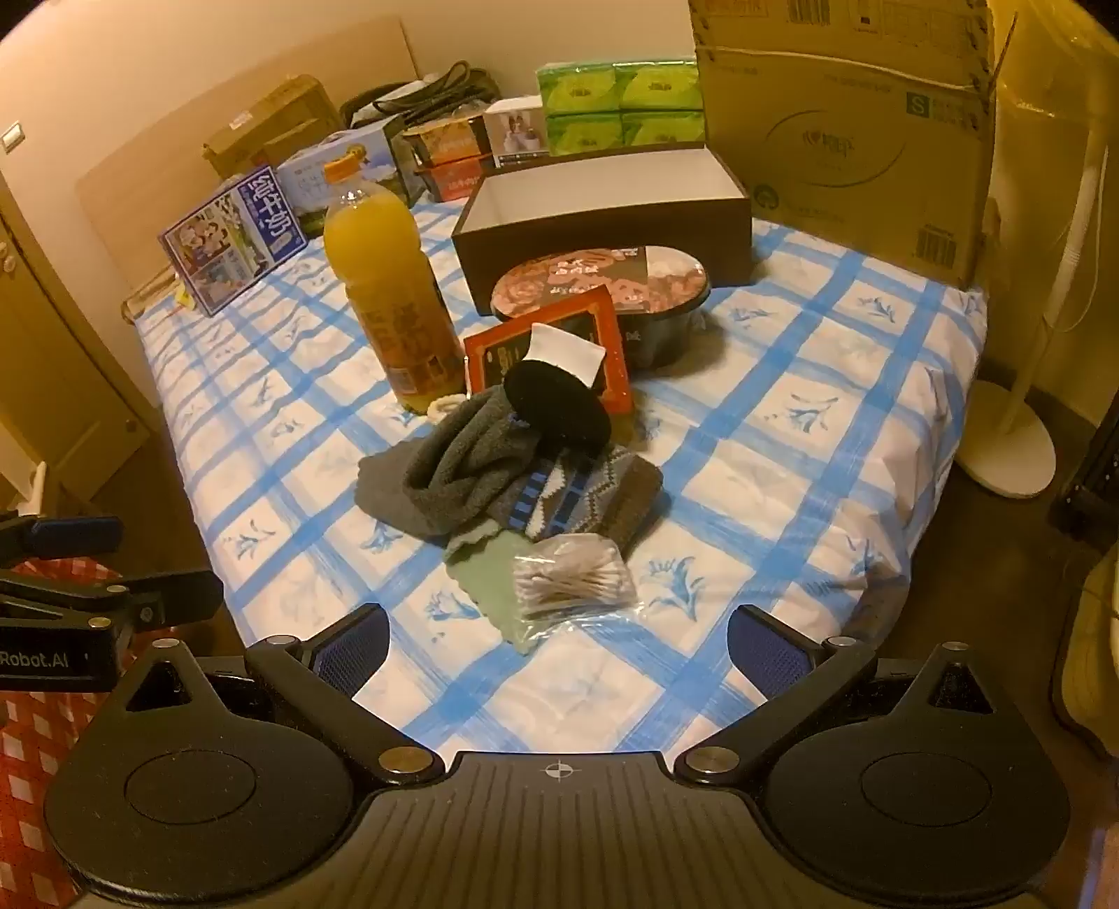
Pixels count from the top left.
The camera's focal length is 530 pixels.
Prompt: Find an open dark box. Give the pixel, then the depth in cm.
Response: x=602, y=217, 51.8 centimeters

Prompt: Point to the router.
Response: not visible

Prompt: Let me know the depth of the grey fleece cloth. Answer in cm.
Response: 39.1 centimeters

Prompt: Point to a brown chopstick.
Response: no brown chopstick visible

